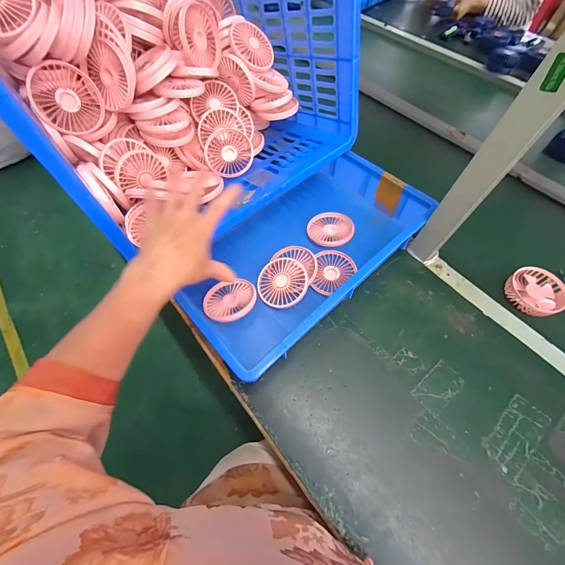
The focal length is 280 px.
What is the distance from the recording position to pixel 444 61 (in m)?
0.966

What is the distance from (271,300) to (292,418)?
0.181 metres

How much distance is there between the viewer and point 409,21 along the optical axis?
4.189 feet

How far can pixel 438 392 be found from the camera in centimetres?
40.9

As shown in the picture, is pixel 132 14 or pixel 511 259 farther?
pixel 511 259

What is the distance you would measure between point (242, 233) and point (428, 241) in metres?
0.337

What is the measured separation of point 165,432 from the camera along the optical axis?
2.845ft

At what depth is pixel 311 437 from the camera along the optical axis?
388 millimetres

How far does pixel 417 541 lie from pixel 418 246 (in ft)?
1.380

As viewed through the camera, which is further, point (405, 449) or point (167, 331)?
point (167, 331)

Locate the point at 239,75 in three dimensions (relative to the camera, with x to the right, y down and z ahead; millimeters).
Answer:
(-78, -376, 502)

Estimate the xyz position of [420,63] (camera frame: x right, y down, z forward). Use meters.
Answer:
(0.506, -0.804, 1.010)

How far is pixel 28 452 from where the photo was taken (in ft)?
0.707

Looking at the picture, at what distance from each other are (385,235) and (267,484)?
489 mm

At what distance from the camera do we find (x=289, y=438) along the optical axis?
387 millimetres

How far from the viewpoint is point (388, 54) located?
1041 millimetres

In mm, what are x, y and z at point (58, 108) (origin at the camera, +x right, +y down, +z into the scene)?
(-323, -251, 397)

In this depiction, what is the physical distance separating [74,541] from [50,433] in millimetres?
97

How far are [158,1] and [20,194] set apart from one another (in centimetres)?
154.6

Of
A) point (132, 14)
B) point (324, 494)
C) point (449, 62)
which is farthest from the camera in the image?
point (449, 62)

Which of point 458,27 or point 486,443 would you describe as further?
point 458,27

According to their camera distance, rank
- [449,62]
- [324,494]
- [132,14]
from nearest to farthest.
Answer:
[324,494], [132,14], [449,62]

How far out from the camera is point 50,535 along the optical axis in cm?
16.3
